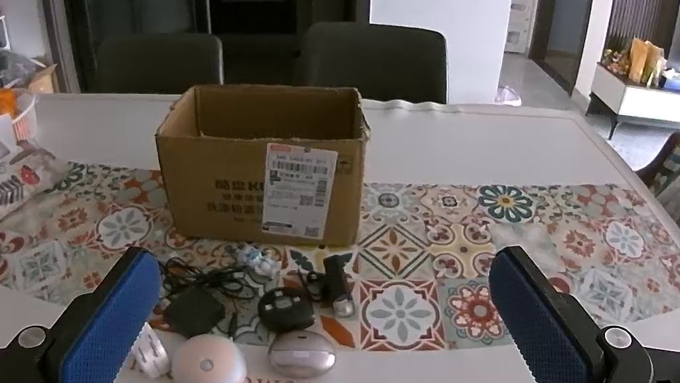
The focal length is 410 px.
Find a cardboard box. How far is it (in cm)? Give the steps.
Pixel: (264, 163)
Edges: (160, 160), (363, 168)
Size in the image = √((363 - 160)² + (168 - 160)²) = 203 px
Actual size ≈ 22.9 cm
Depth = focal length × actual size / size in the image = 410 × 22.9 / 203 = 46.3 cm
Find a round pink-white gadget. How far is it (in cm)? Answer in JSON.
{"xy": [209, 370], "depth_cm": 31.2}
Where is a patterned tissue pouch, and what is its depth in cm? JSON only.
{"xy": [10, 181], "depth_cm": 50.3}
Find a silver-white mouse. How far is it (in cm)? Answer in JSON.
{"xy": [297, 352], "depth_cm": 33.8}
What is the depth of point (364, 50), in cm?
102.4
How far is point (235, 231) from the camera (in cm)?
48.7
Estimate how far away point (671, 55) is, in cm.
224.0
